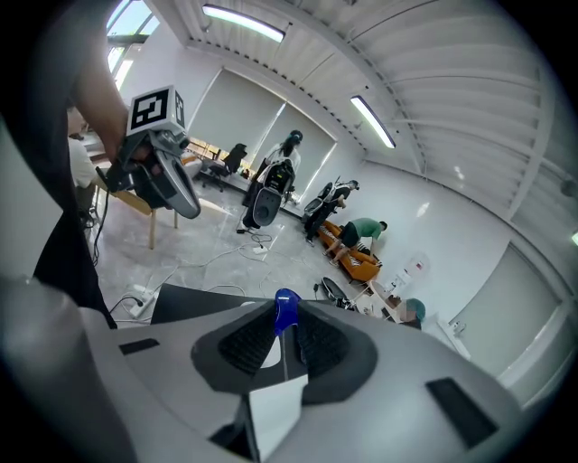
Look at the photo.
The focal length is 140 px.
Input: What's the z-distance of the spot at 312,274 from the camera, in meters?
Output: Around 2.01 metres.
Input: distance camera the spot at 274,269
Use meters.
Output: Close to 1.63 metres.
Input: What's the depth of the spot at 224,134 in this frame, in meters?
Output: The depth is 2.49 metres.
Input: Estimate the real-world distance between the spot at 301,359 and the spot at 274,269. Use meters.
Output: Best guess: 1.44 metres.
